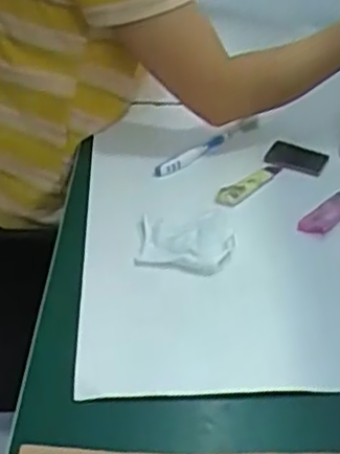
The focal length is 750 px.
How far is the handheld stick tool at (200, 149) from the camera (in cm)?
92.3
